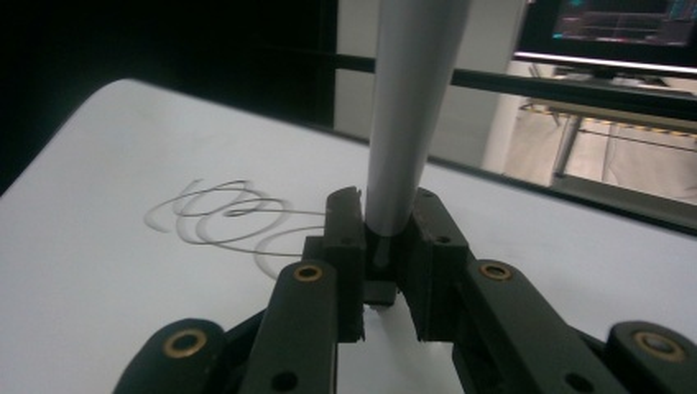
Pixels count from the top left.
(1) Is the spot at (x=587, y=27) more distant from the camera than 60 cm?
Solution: yes
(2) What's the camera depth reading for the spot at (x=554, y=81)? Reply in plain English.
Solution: Somewhere near 84 cm.
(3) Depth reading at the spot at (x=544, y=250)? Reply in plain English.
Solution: Estimated at 11 cm.
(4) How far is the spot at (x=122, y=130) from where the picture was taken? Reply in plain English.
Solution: Looks like 22 cm.
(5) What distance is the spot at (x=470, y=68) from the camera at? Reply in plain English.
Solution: Maybe 138 cm.
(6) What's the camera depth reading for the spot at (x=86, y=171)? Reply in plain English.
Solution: 21 cm from the camera.
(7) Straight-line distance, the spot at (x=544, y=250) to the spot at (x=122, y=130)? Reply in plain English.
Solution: I get 24 cm.
